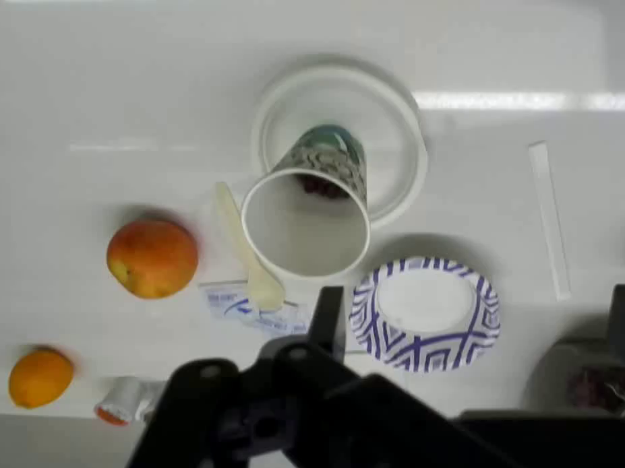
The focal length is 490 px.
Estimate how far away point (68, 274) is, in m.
0.536
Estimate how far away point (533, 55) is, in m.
0.369
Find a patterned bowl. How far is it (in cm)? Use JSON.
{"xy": [426, 302], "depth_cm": 51.9}
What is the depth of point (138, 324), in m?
0.573
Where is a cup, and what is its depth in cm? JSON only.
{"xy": [306, 223], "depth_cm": 40.3}
